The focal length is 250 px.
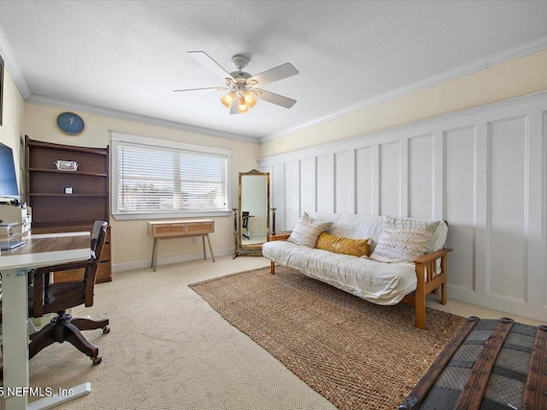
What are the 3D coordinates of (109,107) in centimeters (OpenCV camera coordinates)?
(-246, -147, 370)

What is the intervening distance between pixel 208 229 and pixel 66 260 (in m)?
3.19

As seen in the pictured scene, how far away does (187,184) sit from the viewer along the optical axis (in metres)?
4.64

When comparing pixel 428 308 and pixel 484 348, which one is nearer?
pixel 484 348

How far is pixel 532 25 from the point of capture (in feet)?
6.49

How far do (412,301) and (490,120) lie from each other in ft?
6.42

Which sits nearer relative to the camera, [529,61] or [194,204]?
[529,61]

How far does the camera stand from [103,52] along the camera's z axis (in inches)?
91.5

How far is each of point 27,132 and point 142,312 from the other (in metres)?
2.91

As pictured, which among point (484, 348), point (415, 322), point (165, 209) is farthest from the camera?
point (165, 209)

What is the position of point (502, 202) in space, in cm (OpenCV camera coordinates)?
(225, -3, 241)

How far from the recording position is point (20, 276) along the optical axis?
1282mm

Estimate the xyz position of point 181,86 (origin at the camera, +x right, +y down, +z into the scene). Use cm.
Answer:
(-114, -146, 305)

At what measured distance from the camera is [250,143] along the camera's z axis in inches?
214

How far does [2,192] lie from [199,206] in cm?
307

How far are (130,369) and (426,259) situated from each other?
2.46m

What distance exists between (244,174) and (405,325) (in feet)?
12.1

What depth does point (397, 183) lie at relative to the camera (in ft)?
10.4

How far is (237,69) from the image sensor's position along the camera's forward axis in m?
2.53

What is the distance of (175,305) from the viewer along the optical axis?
2.64 metres

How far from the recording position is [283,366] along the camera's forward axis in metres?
1.68

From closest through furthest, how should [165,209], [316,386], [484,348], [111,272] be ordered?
[484,348], [316,386], [111,272], [165,209]

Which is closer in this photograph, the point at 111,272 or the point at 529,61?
the point at 529,61
